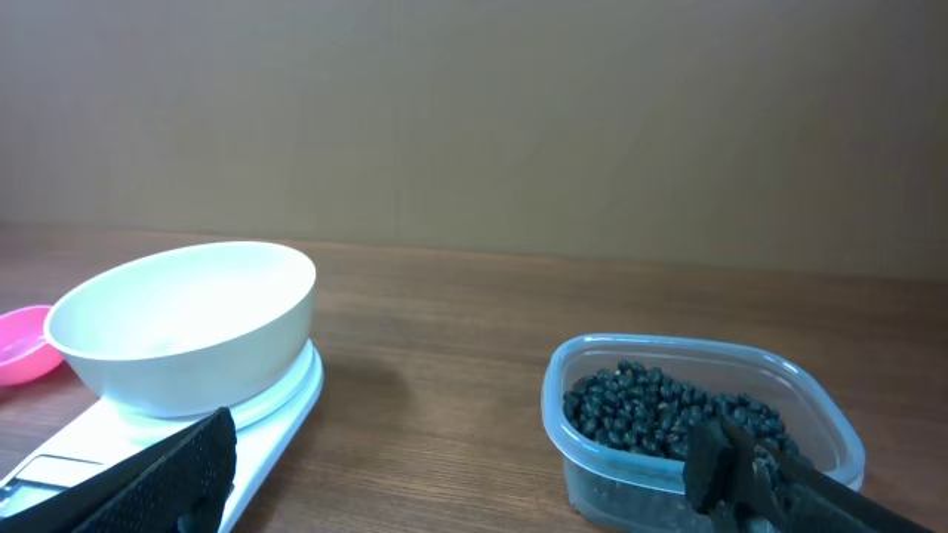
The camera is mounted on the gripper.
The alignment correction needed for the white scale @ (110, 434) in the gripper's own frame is 0.24 metres to the left and 0.16 metres down.
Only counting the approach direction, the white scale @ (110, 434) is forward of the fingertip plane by 0.17 metres.
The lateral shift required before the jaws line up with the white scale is 0.24 metres to the left.
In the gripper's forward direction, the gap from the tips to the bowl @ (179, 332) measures 0.26 metres.
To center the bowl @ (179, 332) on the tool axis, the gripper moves 0.24 metres to the left and 0.14 metres down.
